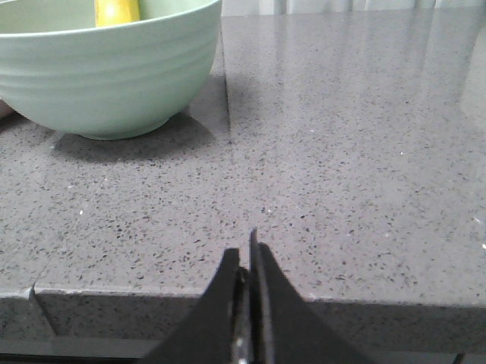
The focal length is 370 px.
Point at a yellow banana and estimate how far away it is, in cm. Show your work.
Position in the image: (112, 11)
Edges: (96, 13), (139, 13)
Apparent size = 139 − 96 = 43 px
True size ≈ 3.7 cm
Depth = focal length × true size ÷ apparent size = 370 × 3.7 ÷ 43 = 31.8 cm
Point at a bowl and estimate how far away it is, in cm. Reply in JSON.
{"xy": [110, 83], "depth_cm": 23.6}
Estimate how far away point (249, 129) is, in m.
0.312
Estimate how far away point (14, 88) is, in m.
0.240
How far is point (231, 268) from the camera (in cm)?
9.7
